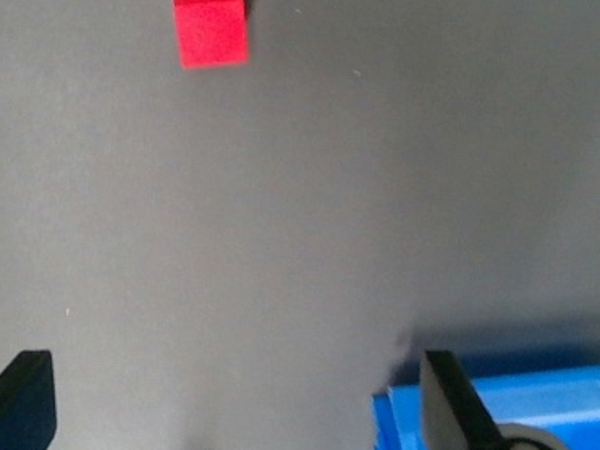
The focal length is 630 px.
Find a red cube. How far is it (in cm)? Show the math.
Position in the image: (209, 4)
Endpoints: (177, 25), (245, 19)
Span in pixels = sqrt((245 - 177)^2 + (25 - 19)^2) = 68 px
Actual span ≈ 3.4 cm
Distance from the camera = focal length * actual span / span in pixels = 630 * 3.4 / 68 = 31.5 cm
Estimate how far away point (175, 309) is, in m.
0.506
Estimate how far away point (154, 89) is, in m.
0.384
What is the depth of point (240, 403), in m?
0.599
